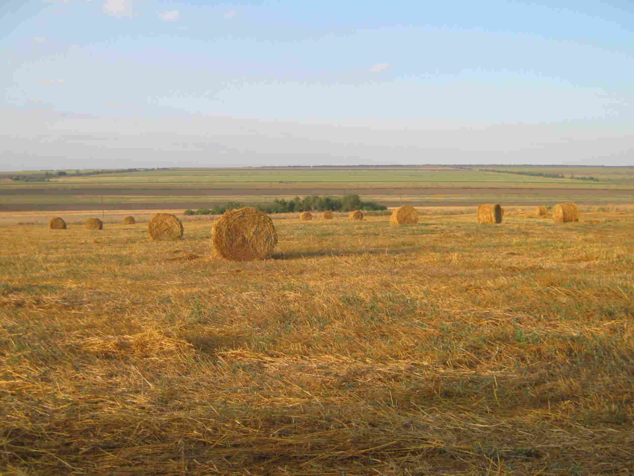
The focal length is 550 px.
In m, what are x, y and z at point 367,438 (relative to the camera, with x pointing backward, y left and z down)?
(-4.06, -0.37, 1.47)

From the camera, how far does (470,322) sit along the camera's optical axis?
7105 mm

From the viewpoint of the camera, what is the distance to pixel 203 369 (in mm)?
5523

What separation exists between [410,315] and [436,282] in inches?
106

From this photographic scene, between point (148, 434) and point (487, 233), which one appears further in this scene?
point (487, 233)

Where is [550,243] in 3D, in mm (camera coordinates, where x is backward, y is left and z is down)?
(-17953, -7550, 187)

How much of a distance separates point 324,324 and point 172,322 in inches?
80.0

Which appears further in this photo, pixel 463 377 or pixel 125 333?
pixel 125 333

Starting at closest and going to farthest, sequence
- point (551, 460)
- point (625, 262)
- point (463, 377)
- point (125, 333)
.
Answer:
point (551, 460) → point (463, 377) → point (125, 333) → point (625, 262)

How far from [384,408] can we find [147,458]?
189cm

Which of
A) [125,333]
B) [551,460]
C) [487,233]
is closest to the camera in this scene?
[551,460]

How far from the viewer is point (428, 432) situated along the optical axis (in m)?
4.15

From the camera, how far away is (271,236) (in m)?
15.9

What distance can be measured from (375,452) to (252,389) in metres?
1.50

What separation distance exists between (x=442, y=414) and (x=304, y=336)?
245cm

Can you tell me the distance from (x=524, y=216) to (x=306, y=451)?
3674 cm

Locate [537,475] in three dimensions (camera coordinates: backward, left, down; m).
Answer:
(-3.51, -1.39, 1.50)

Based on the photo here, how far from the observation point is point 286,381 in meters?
5.20

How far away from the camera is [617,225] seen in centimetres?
2662

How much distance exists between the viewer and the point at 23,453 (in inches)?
155

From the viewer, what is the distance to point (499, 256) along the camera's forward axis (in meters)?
14.6

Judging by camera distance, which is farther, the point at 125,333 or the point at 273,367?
the point at 125,333

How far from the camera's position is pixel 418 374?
5.35 metres
